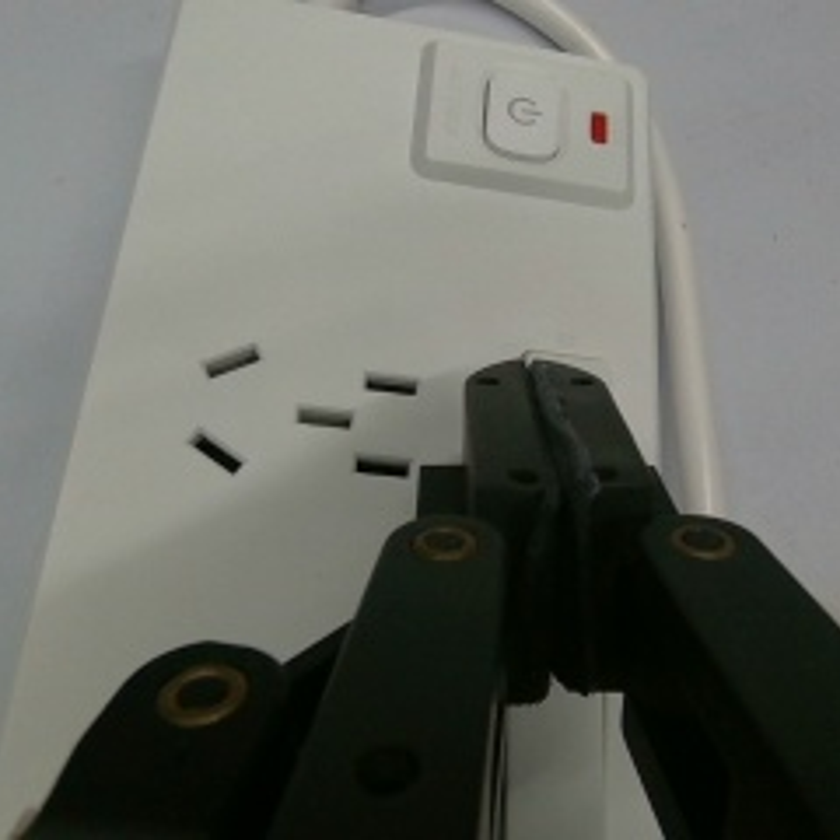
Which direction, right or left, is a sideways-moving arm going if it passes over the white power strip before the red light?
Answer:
right
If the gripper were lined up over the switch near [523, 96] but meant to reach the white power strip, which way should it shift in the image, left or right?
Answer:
left
